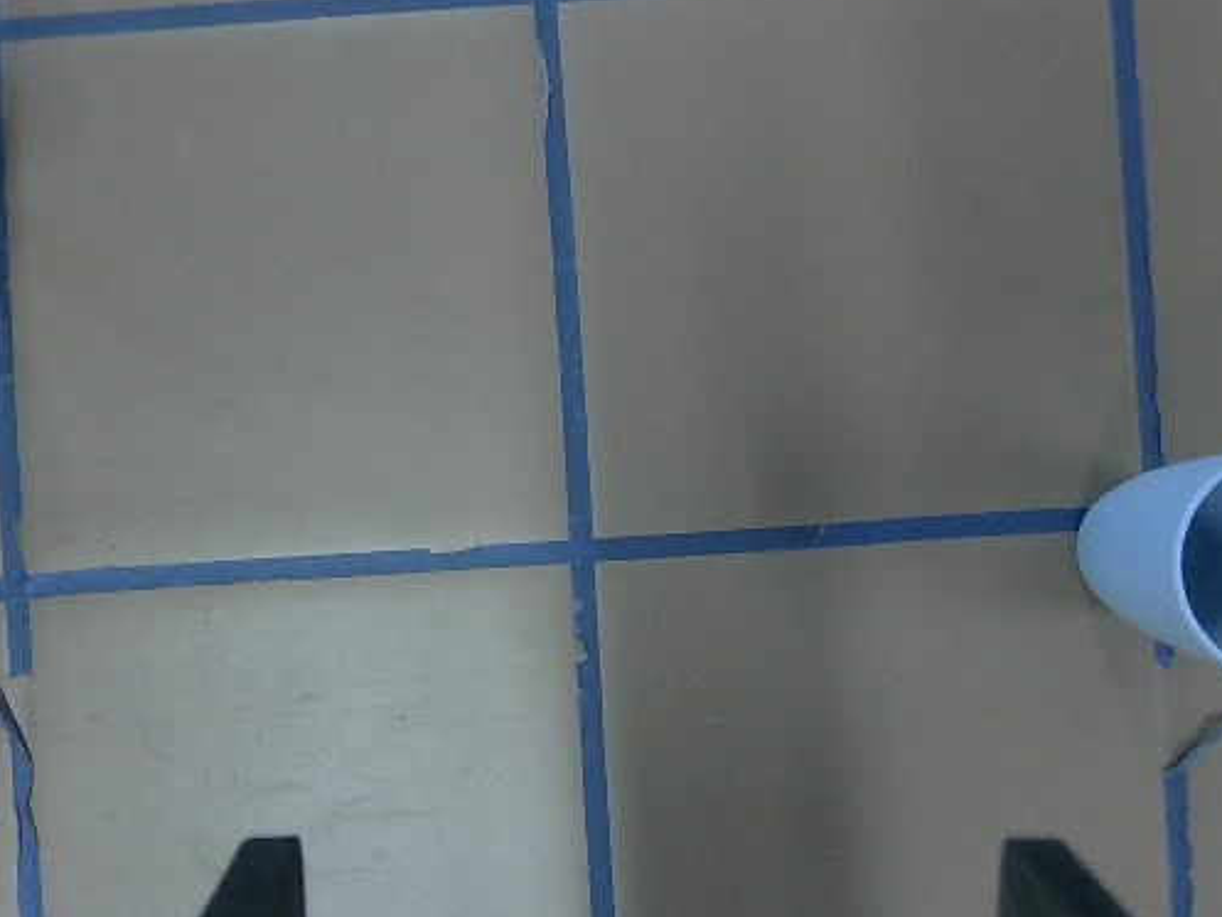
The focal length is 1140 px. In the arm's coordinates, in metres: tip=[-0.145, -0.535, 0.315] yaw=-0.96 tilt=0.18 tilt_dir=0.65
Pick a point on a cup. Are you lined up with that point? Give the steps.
Cup: pixel (1213, 551)
Spot straight below the gripper: (598, 641)
Offset right in the picture ≈ 0.255 m
Offset up in the picture ≈ 0.031 m
Picture right, in the arm's axes = (cos(yaw), sin(yaw)) = (cos(-0.96), sin(-0.96)) = (0.574, -0.819)
Picture up, in the arm's axes = (-sin(yaw), cos(yaw)) = (0.819, 0.574)
Move = offset right × picture right + offset up × picture up = 0.255 × (0.574, -0.819) + 0.031 × (0.819, 0.574) = (0.172, -0.191) m
Goal = tip + move = (-0.145, -0.535) + (0.172, -0.191) = (0.027, -0.726) m
Length of the move = √(0.172² + (-0.191)²) = 0.257 m
Lined up (within 0.02 m)? 0.257 ≥ 0.02, so no
